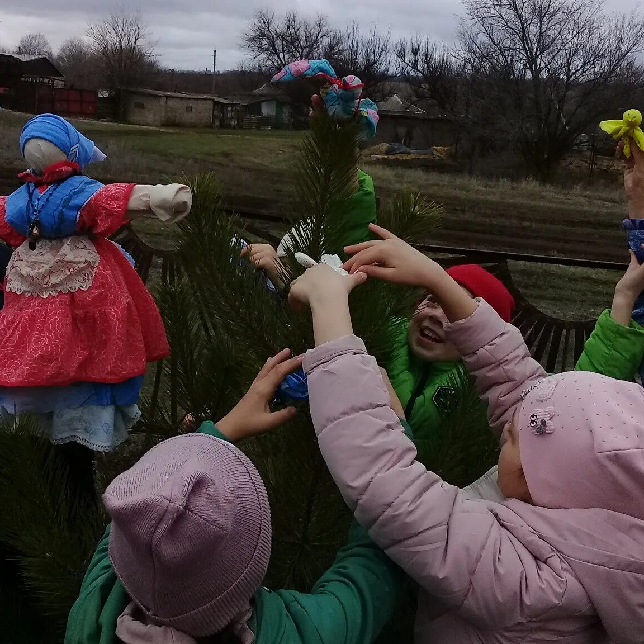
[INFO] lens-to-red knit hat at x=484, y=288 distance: 167 centimetres
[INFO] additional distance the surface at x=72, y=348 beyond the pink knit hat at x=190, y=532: 65 centimetres
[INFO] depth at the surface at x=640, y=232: 163 centimetres
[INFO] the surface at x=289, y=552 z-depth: 123 centimetres
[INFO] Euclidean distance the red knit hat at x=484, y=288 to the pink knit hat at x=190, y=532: 92 centimetres
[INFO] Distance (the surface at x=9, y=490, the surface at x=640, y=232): 117 centimetres
